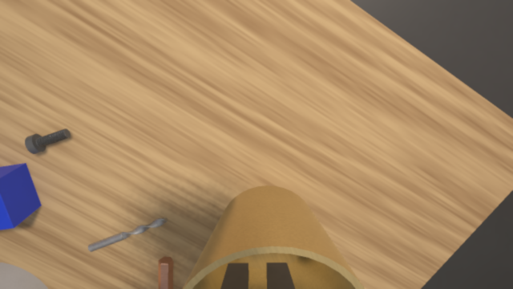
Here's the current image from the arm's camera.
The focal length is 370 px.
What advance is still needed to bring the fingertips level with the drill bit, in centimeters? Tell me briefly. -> Estimated 12.6 cm.
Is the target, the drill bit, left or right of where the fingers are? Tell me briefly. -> For the drill bit, it's left.
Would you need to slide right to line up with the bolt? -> No
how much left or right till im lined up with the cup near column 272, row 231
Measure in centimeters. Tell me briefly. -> 0.7 cm right, more or less.
